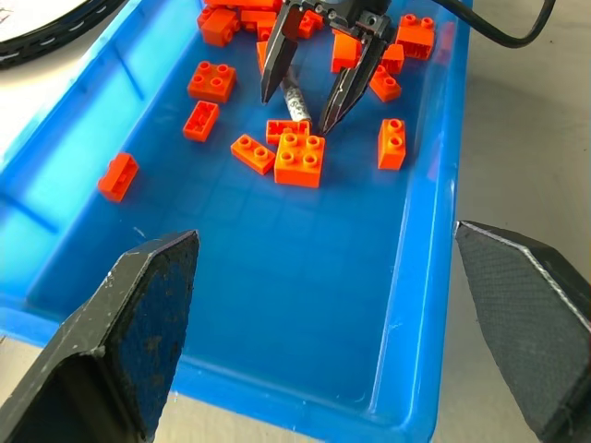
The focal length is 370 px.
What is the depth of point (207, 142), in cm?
26.3
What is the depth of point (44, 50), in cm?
31.8
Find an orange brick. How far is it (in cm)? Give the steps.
Position in the image: (300, 152)
Edges: (296, 184), (302, 135)
Size in pixels = √((302 - 296)² + (184 - 135)²) = 49 px
Actual size ≈ 3.3 cm
Depth = focal length · actual size / size in pixels = 370 · 3.3 / 49 = 24.9 cm
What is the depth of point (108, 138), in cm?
24.9
